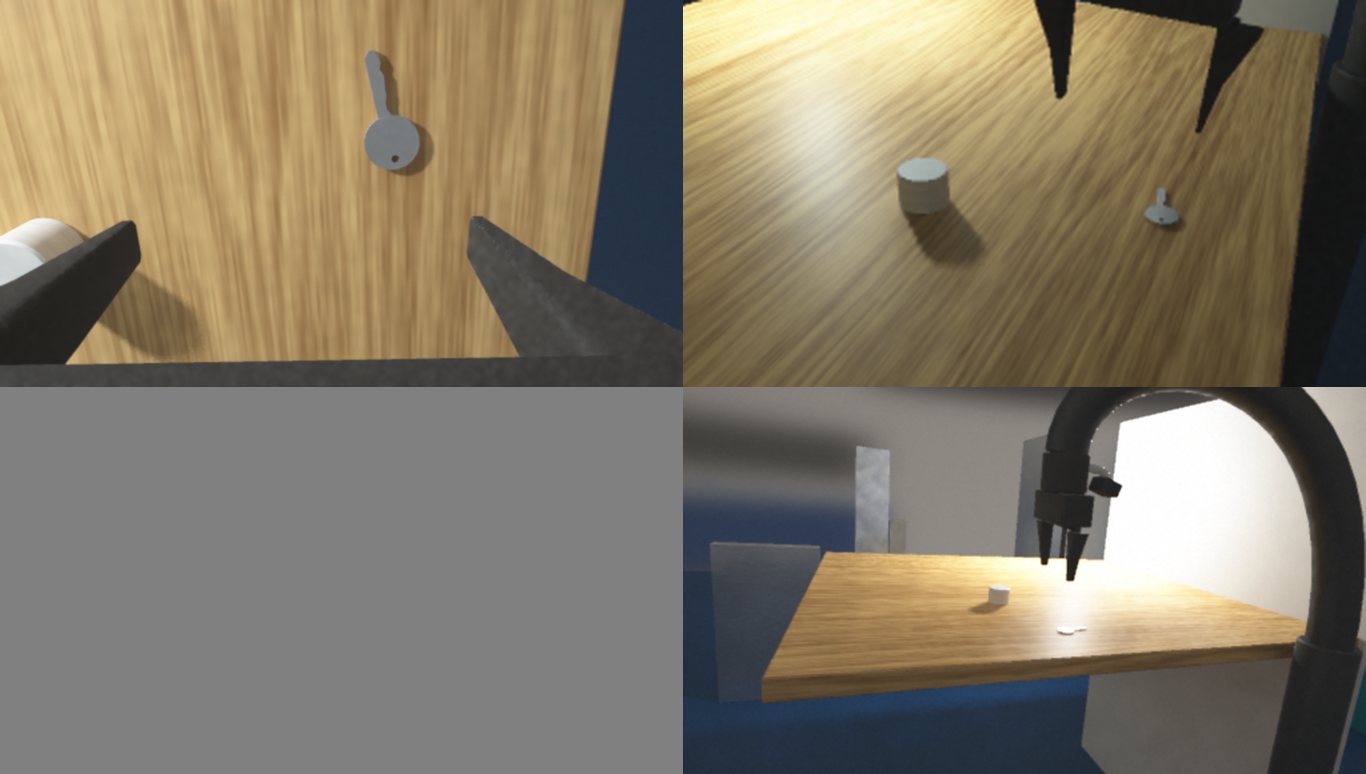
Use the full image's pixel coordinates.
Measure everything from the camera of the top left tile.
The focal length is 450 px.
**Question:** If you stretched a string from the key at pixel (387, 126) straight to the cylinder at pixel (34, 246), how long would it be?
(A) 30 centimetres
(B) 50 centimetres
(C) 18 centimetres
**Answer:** C

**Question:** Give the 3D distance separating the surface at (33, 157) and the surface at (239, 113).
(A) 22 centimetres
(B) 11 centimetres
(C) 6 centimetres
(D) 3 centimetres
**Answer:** B

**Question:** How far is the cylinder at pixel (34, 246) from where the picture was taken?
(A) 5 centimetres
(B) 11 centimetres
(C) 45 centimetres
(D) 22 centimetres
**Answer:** D

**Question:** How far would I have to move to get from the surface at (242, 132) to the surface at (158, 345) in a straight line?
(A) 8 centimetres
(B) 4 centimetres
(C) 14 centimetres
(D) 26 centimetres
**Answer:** C

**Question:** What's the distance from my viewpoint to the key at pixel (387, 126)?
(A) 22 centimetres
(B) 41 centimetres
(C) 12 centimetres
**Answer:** A

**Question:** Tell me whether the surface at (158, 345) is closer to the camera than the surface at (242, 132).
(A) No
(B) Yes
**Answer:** A

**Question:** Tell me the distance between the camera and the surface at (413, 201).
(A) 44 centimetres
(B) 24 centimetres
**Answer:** B

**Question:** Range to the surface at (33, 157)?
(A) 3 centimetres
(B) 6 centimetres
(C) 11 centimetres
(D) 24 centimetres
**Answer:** D

